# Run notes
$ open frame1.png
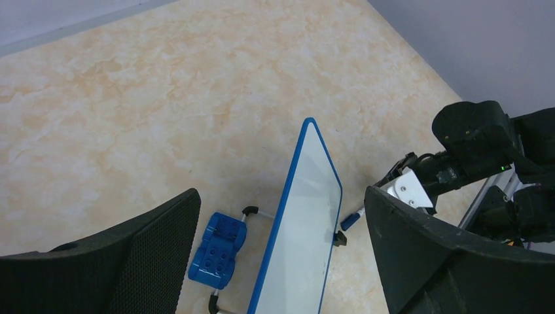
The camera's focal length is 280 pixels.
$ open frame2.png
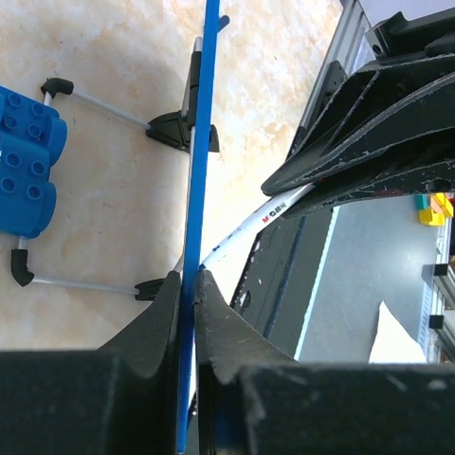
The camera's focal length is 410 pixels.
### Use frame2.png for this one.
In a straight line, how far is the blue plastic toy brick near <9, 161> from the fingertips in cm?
15

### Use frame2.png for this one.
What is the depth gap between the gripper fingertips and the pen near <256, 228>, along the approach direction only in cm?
6

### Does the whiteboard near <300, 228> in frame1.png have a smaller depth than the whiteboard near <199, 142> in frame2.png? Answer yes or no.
no

